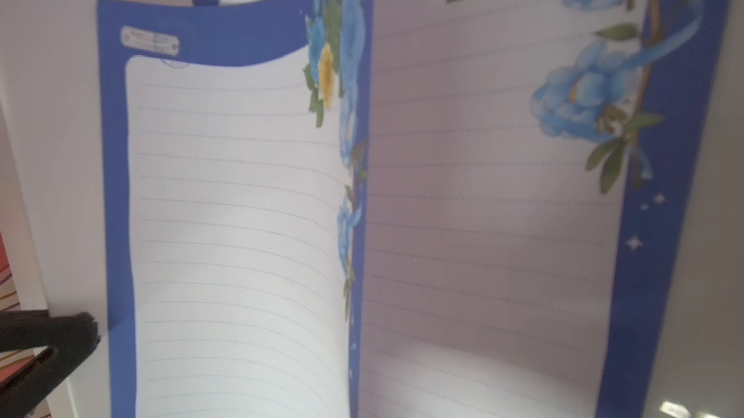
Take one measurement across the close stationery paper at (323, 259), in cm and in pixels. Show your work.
Actual span ~ 19.9 cm
Opposite edges: (107, 259), (673, 259)
Apparent span = 673 - 107 = 566 px
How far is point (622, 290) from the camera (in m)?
0.090
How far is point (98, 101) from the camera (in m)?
0.139
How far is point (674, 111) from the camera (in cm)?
7.8
